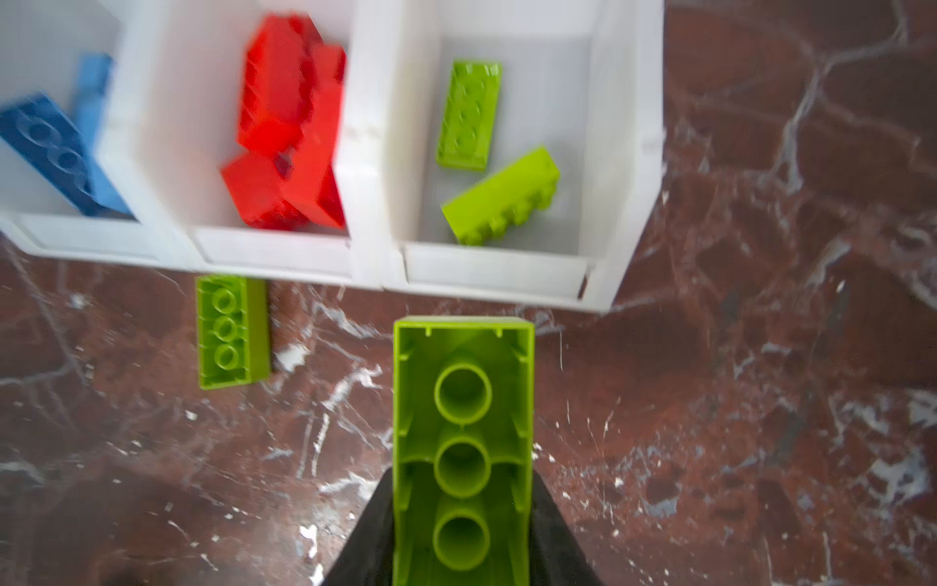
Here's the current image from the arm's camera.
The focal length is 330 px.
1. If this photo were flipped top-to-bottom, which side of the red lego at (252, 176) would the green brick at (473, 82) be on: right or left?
right
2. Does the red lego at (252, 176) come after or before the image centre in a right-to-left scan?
after
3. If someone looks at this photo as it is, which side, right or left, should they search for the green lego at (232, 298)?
left
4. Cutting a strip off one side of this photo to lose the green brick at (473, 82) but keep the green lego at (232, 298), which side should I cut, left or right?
right
